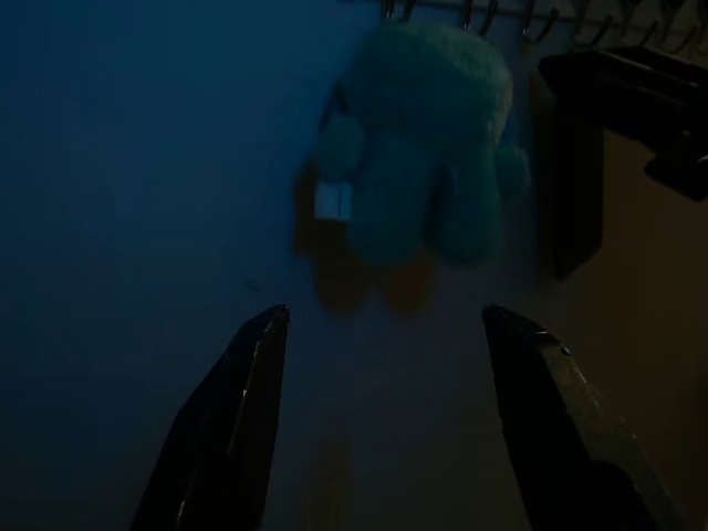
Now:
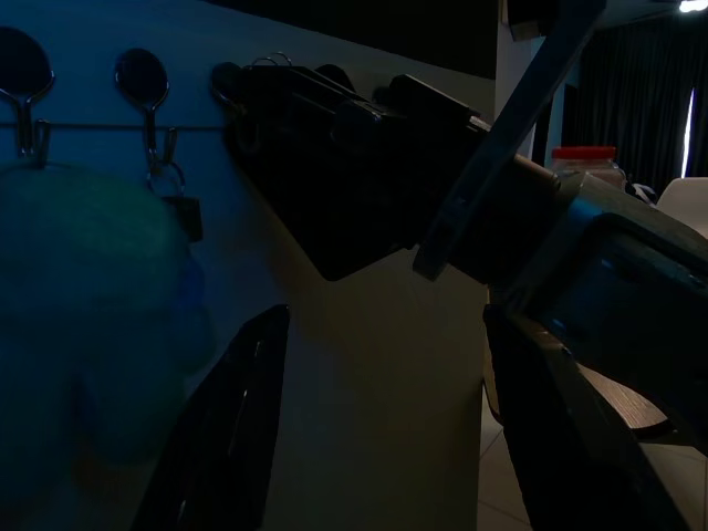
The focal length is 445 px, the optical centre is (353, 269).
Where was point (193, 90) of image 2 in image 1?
out of view
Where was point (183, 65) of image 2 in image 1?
out of view
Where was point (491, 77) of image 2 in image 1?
out of view
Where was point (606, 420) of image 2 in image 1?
on the gripper
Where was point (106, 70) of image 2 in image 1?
out of view
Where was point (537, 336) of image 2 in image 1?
on the gripper
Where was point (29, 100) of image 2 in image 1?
out of view
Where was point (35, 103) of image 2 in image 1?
out of view
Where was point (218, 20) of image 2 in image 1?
out of view
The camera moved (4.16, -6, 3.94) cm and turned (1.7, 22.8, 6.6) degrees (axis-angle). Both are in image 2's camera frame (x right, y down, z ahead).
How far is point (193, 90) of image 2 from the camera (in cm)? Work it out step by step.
In image 1: out of view, so can't triangulate
Depth ≈ 17.4 cm
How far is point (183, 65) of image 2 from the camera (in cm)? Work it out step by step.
In image 1: out of view, so can't triangulate
Depth ≈ 16.9 cm
